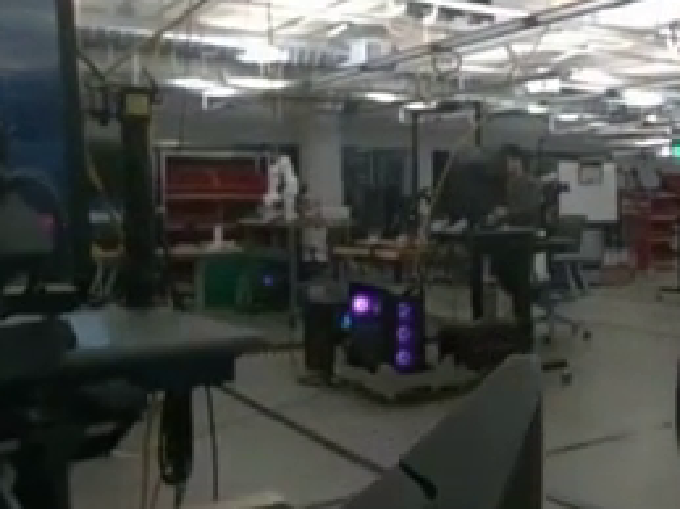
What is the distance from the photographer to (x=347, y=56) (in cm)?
600.0

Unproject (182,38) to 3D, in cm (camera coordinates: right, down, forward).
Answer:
(-100.0, -143.2, 595.2)

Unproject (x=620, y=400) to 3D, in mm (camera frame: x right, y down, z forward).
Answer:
(1495, 785, 4395)

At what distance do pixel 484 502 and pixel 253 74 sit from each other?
616.3 centimetres

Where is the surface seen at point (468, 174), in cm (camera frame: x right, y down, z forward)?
(79.6, -49.3, 521.7)

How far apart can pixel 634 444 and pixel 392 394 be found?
141.5 cm

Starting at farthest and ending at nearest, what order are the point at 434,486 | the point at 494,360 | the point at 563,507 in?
the point at 494,360 > the point at 563,507 > the point at 434,486

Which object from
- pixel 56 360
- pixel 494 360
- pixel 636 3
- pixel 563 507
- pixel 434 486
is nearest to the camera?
pixel 434 486

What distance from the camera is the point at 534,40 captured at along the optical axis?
5.813 meters

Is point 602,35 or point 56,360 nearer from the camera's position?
point 56,360

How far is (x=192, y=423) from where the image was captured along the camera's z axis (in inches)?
65.38

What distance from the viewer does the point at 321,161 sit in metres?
6.095

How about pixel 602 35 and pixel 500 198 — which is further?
pixel 602 35

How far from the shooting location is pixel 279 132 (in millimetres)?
6097

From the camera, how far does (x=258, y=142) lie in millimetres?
6110

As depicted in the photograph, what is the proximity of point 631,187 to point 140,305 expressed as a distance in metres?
4.884

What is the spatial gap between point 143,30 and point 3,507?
5.423 m

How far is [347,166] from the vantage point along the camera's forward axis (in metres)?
6.078

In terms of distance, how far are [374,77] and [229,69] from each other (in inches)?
38.24

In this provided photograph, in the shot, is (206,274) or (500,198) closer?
(500,198)

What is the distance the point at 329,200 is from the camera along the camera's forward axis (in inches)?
239.67

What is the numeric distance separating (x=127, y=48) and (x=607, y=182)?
3255mm

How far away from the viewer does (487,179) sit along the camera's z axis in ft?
17.007
